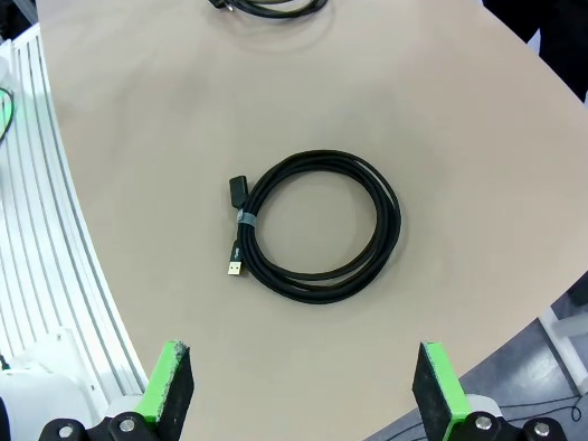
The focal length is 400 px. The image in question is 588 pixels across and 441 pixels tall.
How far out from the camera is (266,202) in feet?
1.329

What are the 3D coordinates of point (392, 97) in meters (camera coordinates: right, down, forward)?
(0.111, -0.139, 0.435)

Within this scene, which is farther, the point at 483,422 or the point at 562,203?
the point at 562,203

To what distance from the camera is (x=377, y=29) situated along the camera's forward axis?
1.561 feet

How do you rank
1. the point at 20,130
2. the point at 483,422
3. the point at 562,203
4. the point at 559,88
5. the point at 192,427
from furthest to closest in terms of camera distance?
the point at 20,130
the point at 559,88
the point at 562,203
the point at 192,427
the point at 483,422

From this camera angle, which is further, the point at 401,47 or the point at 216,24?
the point at 216,24

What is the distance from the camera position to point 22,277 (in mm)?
573

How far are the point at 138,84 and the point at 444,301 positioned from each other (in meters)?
0.448

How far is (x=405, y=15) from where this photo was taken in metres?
0.483

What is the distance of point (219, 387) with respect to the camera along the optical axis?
0.345 m

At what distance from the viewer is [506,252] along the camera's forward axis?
0.362 metres

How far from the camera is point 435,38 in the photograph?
1.521ft

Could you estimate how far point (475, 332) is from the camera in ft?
1.113

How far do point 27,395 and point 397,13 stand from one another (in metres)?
0.685

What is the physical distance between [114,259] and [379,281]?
274 millimetres

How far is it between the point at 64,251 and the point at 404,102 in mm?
544

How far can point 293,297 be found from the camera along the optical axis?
358mm

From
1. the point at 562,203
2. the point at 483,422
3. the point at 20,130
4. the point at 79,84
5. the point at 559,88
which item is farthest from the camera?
the point at 20,130

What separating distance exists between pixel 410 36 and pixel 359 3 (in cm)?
9.1

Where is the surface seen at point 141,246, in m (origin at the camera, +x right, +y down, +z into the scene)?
(-0.160, 0.026, 0.403)

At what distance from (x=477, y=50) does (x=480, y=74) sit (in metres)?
0.042

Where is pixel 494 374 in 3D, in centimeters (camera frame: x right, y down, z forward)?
(62.9, 47.0, 108.9)

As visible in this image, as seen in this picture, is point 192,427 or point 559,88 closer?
point 192,427
